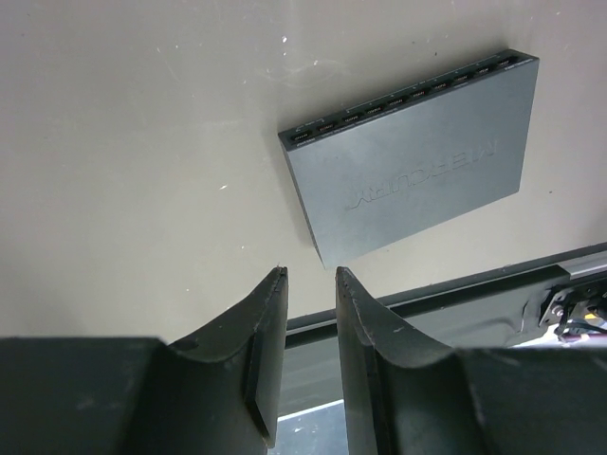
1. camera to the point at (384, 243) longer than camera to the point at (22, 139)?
yes
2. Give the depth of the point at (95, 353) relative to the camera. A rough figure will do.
33 millimeters
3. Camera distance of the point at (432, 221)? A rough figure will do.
270 millimeters
